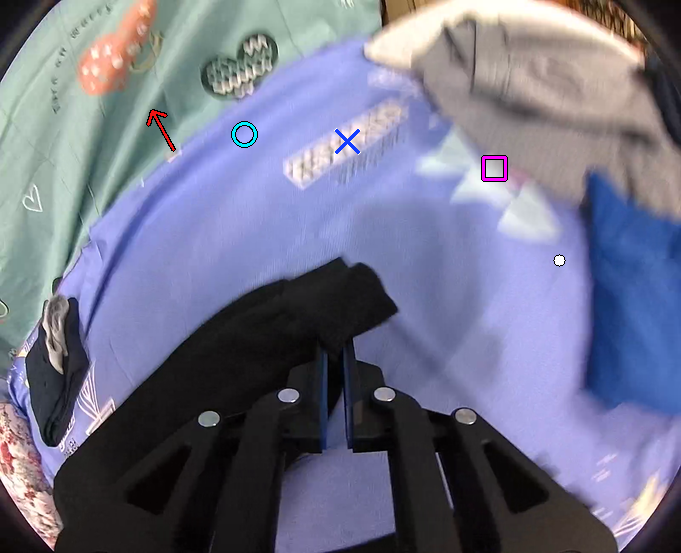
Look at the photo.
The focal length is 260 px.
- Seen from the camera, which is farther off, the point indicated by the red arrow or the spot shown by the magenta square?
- the point indicated by the red arrow
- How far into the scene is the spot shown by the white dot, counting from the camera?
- ~167 mm
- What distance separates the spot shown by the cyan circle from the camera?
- ~289 mm
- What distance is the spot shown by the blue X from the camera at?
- ~268 mm
